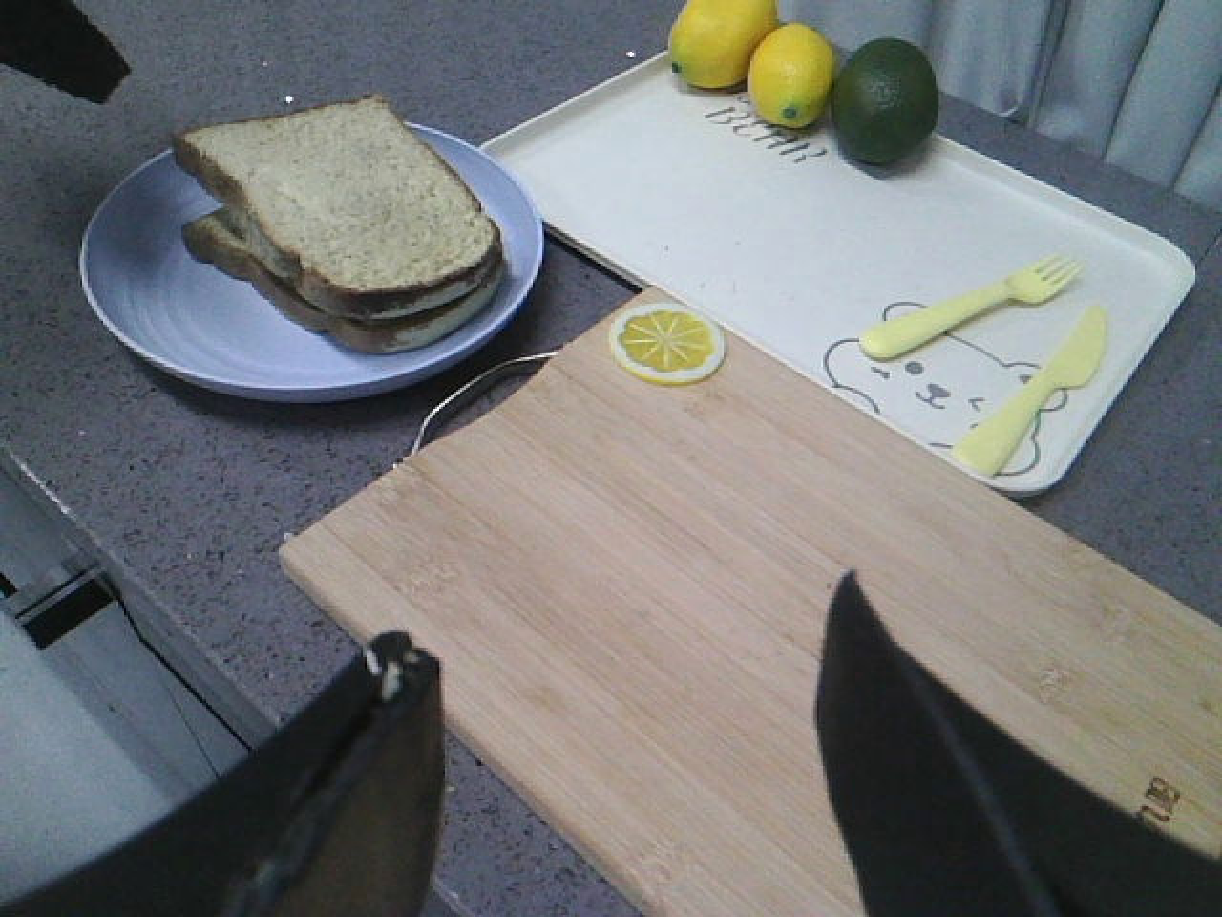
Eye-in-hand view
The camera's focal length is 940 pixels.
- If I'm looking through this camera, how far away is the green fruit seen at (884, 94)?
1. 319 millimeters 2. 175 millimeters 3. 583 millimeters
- 3. 583 millimeters
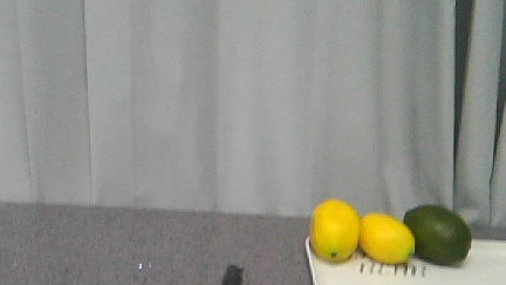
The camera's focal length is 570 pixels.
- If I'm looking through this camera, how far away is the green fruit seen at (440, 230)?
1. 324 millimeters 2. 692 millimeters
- 2. 692 millimeters
